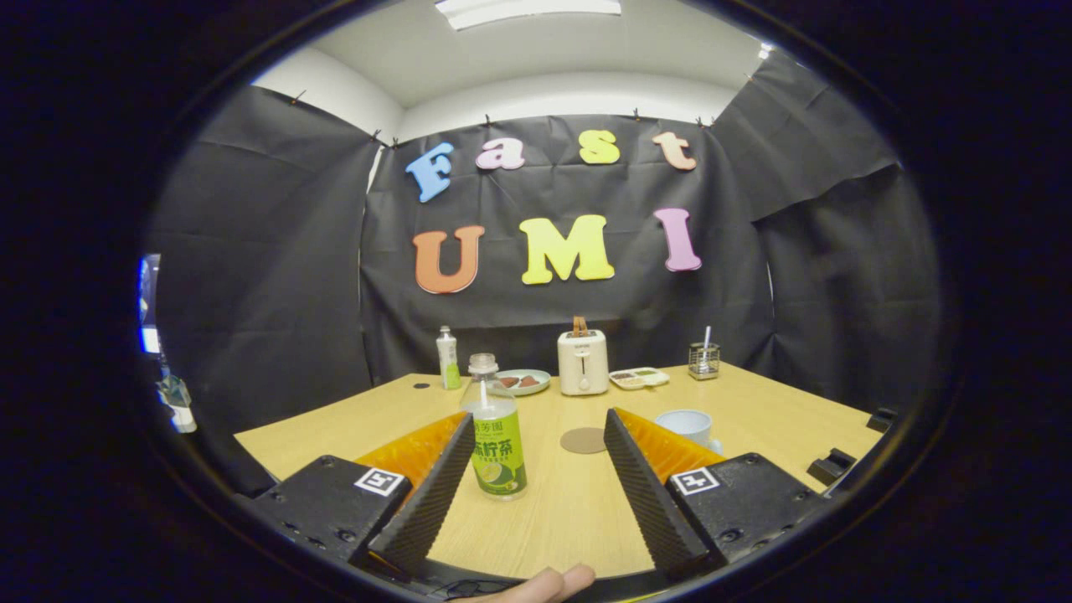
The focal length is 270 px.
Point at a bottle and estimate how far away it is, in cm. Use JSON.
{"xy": [489, 403], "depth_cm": 23.7}
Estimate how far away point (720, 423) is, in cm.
35.4
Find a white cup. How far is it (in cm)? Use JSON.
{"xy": [687, 421], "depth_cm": 25.8}
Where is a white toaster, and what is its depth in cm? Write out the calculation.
Pixel: (582, 348)
Endpoints: (559, 364), (607, 360)
Size in the image = sqrt((607 - 559)^2 + (364 - 360)^2) = 48 px
Actual size ≈ 12.0 cm
Distance from the camera = focal length * actual size / size in the image = 270 * 12.0 / 48 = 67.5 cm
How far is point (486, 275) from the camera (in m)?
0.98
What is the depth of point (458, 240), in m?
1.00
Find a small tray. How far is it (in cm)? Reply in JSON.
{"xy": [634, 378], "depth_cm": 69.4}
